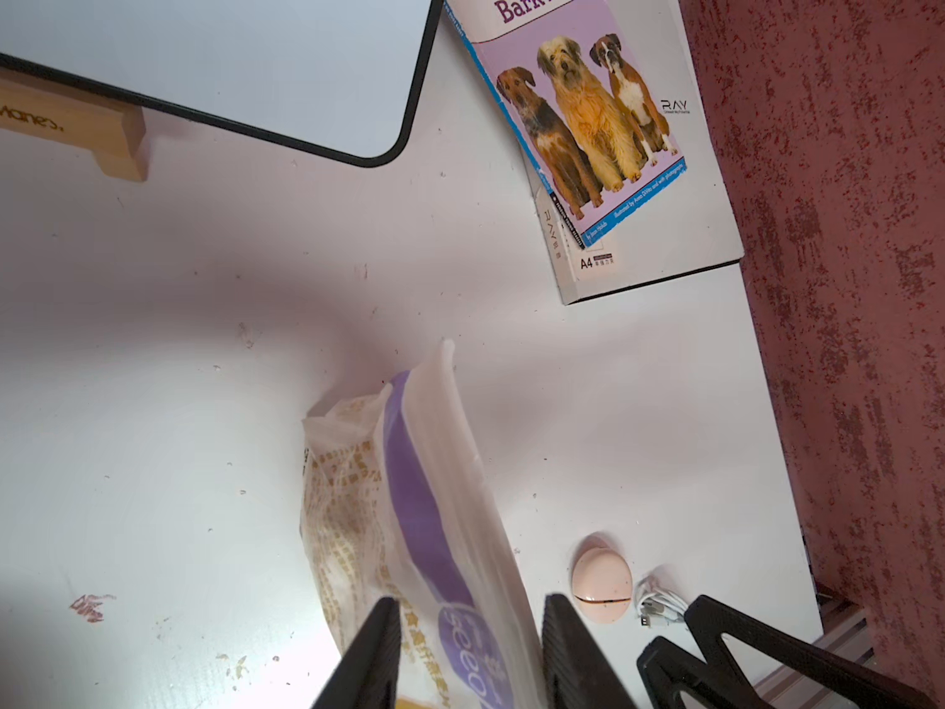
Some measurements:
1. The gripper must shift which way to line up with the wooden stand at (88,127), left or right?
Left
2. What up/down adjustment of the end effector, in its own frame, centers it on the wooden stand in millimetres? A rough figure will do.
Up: 95 millimetres
